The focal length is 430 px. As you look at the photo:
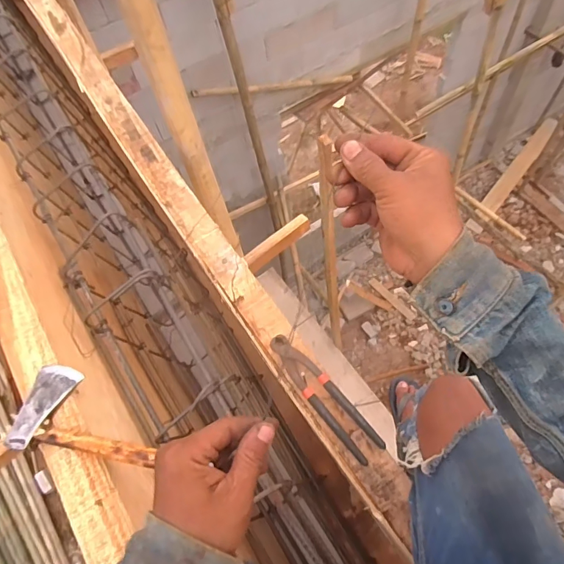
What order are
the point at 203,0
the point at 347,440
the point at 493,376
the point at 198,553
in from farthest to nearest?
1. the point at 203,0
2. the point at 347,440
3. the point at 493,376
4. the point at 198,553

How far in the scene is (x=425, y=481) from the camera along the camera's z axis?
0.475 metres

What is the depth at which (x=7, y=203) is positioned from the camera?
2.759ft

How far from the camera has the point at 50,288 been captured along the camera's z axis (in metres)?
0.760

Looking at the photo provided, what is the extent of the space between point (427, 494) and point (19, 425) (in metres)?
0.519

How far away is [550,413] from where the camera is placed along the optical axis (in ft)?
0.871

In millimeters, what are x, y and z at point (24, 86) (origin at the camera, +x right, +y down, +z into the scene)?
(-897, -684, 1687)

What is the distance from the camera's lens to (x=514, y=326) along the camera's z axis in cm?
26.8

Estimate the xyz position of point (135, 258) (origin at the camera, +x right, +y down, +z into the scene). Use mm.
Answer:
(-431, -66, 1347)

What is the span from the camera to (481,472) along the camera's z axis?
1.436 ft

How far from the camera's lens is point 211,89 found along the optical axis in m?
2.695

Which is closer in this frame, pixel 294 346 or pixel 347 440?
pixel 347 440

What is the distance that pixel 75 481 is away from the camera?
547 mm

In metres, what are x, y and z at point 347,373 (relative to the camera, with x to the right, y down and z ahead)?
(0.413, 0.572, 2.578)

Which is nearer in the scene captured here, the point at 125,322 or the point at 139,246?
the point at 125,322

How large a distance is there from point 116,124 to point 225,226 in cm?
31.4

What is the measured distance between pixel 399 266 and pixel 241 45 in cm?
266.4

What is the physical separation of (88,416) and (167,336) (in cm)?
62.1

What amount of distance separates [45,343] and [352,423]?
450 millimetres

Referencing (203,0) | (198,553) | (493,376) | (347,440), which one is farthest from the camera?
(203,0)

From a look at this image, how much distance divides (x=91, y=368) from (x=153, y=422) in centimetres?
12.9

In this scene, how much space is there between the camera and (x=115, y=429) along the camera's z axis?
2.095ft
